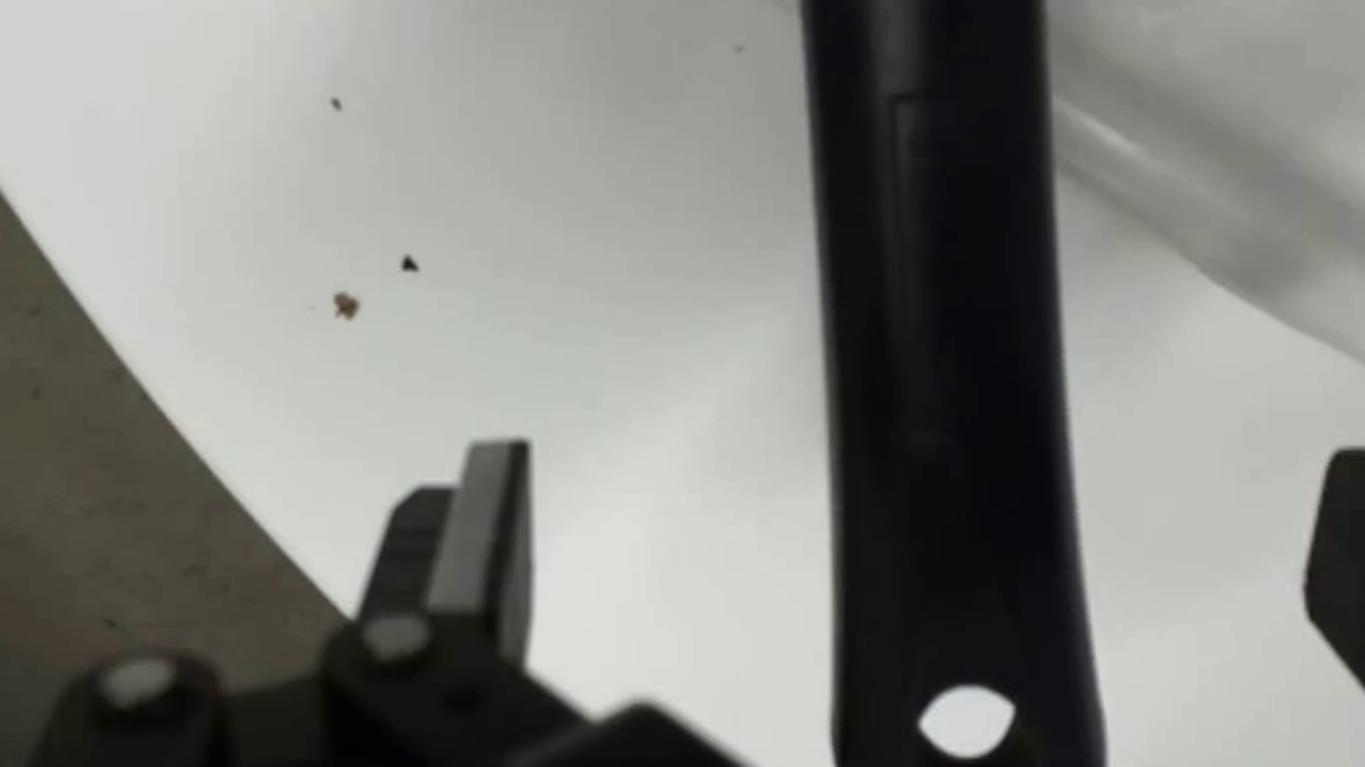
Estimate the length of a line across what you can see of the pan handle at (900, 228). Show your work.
Actual size ≈ 2.5 cm
Endpoints: (816, 234), (1054, 219)
Size in the image = √((1054 - 816)² + (234 - 219)²) = 238 px
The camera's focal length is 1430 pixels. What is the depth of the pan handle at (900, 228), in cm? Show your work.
Distance from the camera = focal length × actual size / size in the image = 1430 × 2.5 / 238 = 15.0 cm
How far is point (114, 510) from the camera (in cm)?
113.0
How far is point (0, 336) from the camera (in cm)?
108.5
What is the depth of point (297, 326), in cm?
25.6
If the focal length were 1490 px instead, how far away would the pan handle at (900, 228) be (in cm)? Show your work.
Distance from the camera = focal length × actual size / size in the image = 1490 × 2.5 / 238 = 15.7 cm
